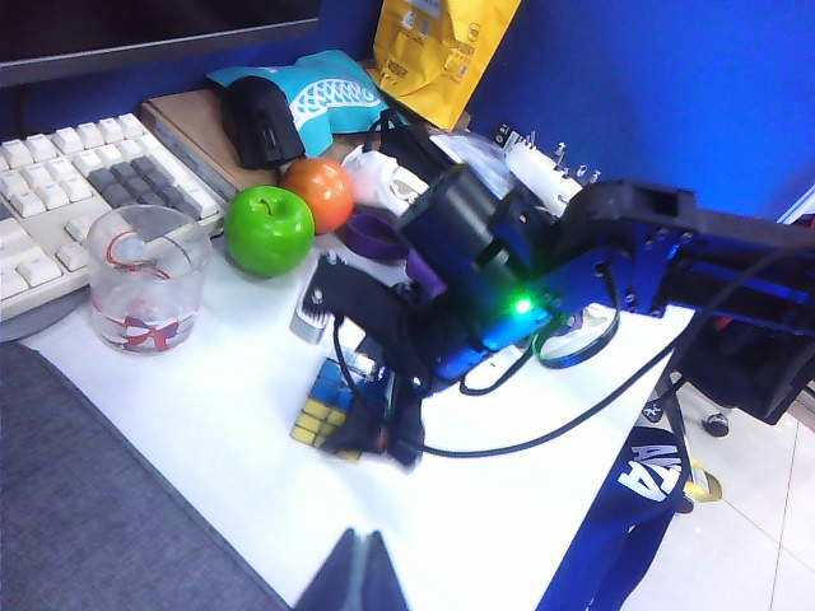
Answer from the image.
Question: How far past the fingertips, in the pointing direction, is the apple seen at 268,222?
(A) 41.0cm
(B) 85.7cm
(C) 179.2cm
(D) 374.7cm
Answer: (A) 41.0cm

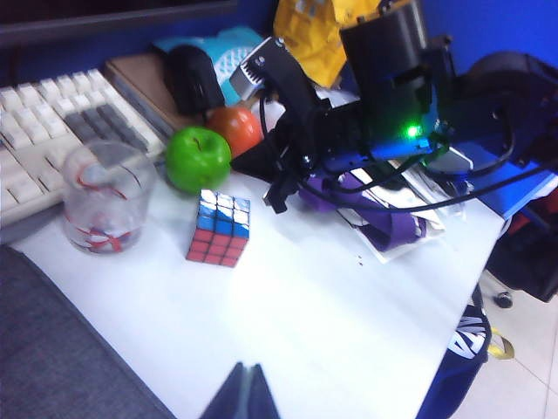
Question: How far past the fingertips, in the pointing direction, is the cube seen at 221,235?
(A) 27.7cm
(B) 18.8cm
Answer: (A) 27.7cm

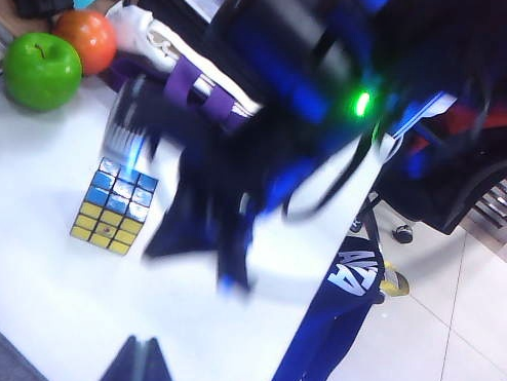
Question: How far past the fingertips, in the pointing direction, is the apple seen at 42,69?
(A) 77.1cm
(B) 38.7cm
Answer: (B) 38.7cm

